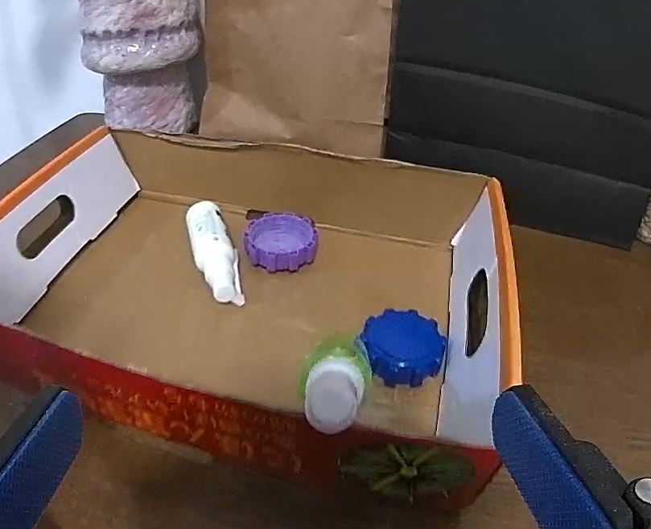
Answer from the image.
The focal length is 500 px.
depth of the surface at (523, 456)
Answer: about 94 mm
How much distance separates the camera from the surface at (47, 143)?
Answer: about 522 mm
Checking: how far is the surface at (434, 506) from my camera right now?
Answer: about 216 mm
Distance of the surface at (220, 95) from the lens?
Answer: about 505 mm
